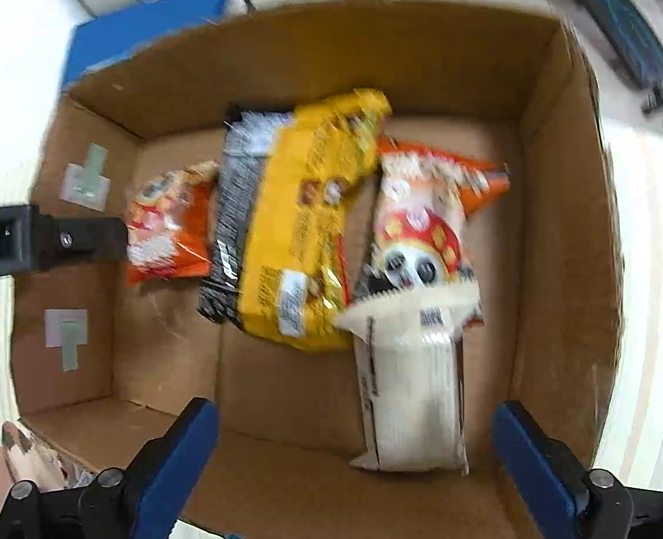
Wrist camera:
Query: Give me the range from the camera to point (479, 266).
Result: Looks like 21.4 centimetres.
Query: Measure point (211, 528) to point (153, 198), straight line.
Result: The distance is about 20.6 centimetres.
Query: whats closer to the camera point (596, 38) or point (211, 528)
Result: It looks like point (211, 528) is nearer.
